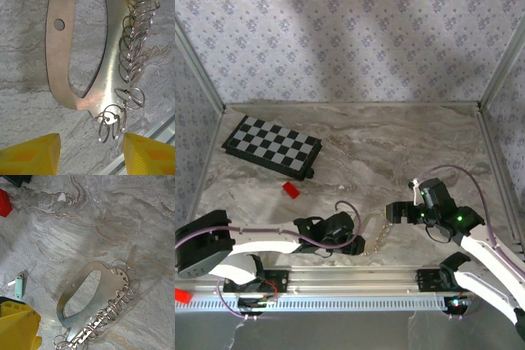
How much more must the gripper move forward for its fingers to be level with the key at pixel (x=18, y=285)? Roughly is fine. 18 cm.
Need to know: does aligning with the key at pixel (x=18, y=285) require a leftward move of the jaws? True or false? True.
